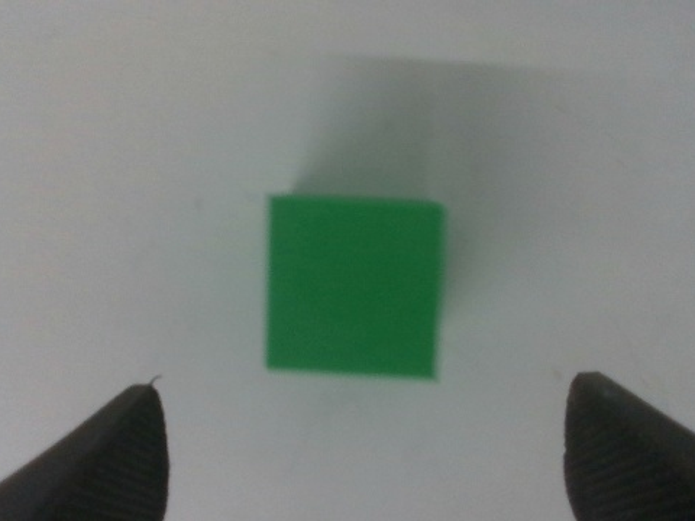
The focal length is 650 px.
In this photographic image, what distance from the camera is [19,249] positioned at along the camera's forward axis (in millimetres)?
238

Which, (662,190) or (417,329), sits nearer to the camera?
(417,329)

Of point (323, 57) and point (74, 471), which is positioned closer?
point (74, 471)

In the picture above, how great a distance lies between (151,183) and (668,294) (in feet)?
0.617

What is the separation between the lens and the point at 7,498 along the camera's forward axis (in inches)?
3.16

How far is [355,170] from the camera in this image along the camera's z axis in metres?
0.233

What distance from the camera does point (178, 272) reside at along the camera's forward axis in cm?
23.8

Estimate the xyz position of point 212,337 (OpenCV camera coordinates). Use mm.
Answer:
(-50, 28, 240)

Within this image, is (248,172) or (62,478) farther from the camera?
(248,172)

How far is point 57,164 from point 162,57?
0.054m

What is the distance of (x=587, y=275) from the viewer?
23.4cm

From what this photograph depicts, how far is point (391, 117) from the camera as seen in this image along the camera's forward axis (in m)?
0.232

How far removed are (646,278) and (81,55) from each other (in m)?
0.214

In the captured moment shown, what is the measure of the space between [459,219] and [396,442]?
8.5 centimetres

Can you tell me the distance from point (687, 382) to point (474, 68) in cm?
13.5

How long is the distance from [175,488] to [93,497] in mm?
167

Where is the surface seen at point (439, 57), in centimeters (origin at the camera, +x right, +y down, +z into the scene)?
(3.2, -7.1, 22.9)

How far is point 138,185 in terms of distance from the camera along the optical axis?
0.773 feet

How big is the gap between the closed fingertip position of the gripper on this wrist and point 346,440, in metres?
0.128

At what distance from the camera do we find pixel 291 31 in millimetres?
230

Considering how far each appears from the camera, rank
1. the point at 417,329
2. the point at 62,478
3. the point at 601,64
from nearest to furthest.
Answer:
the point at 62,478
the point at 417,329
the point at 601,64

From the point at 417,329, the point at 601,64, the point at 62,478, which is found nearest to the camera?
the point at 62,478

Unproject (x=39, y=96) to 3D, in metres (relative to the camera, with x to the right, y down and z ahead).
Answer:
(-0.109, -0.058, 0.233)

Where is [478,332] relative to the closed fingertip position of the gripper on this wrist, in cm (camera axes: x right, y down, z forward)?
(4.4, -0.5, 11.8)

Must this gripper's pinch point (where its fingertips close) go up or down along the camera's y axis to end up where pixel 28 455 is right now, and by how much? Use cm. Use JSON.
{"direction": "down", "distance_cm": 4.1}

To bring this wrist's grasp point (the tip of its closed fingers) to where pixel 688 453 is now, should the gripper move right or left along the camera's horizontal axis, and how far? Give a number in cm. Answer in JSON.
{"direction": "right", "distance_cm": 4.2}

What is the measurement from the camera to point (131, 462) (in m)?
0.102
